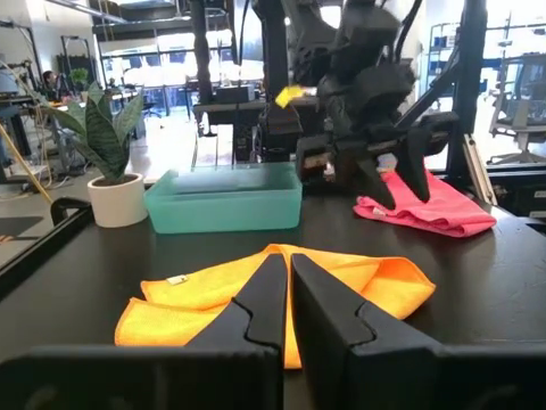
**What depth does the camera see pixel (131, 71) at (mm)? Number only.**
4487

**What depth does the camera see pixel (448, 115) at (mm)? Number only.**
406

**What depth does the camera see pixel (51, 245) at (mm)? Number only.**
542

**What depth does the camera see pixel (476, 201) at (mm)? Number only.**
660

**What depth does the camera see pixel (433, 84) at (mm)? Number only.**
726

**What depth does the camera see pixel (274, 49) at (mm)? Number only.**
673

